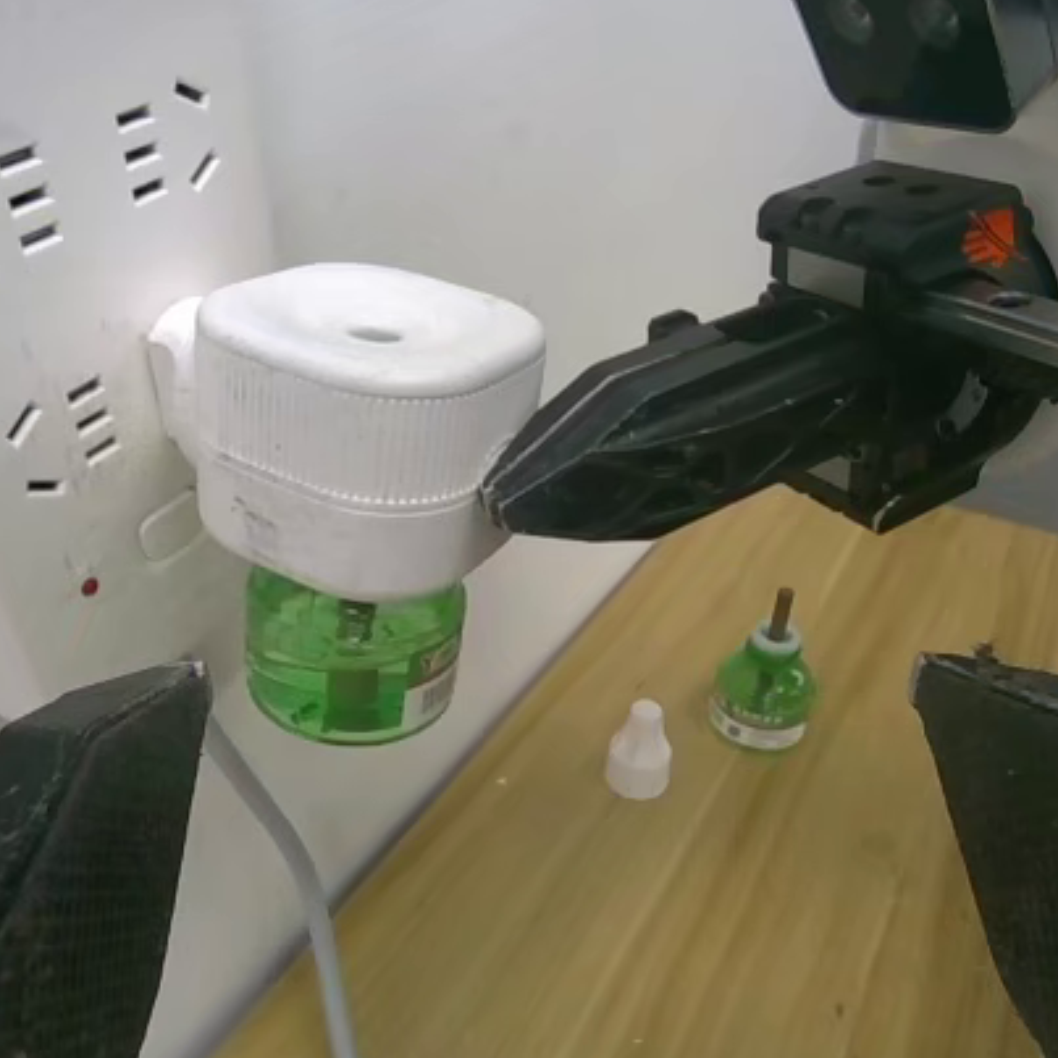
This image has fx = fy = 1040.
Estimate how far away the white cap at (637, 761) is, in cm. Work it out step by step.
Physical size: about 4.0 cm
Edges: (637, 702), (637, 799)
Apparent size = 799 - 702 = 97 px
Depth = focal length * physical size / apparent size = 1040 * 4.0 / 97 = 42.9 cm
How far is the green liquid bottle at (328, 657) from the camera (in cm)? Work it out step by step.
Physical size: about 4.1 cm
Edges: (246, 652), (456, 666)
Apparent size = sqrt((456 - 246)^2 + (666 - 652)^2) = 210 px
Depth = focal length * physical size / apparent size = 1040 * 4.1 / 210 = 20.3 cm
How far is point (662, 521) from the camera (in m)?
0.17
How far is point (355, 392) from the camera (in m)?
0.15
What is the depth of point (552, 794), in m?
0.42
